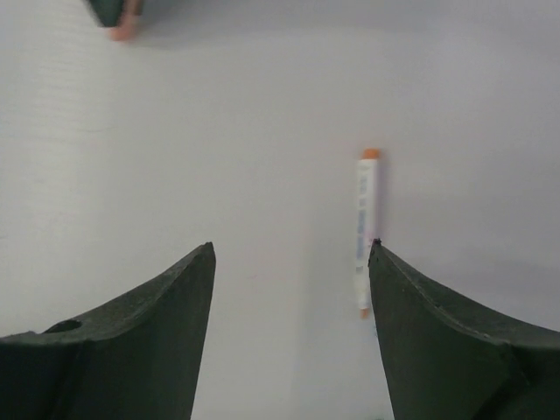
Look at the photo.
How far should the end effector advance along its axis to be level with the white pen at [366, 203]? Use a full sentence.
Along the tool axis, the white pen at [366, 203] sits beyond the tool tip by 80 mm.
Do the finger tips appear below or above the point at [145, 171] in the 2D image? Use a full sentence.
In the 2D image, the finger tips are below the point at [145, 171].
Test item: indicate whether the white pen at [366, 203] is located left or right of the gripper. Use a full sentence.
In this image, the white pen at [366, 203] sits on the gripper's right.
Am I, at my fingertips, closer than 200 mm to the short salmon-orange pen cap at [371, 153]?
Yes
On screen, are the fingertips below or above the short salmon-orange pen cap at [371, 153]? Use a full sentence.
The fingertips appear below the short salmon-orange pen cap at [371, 153] in the shot.
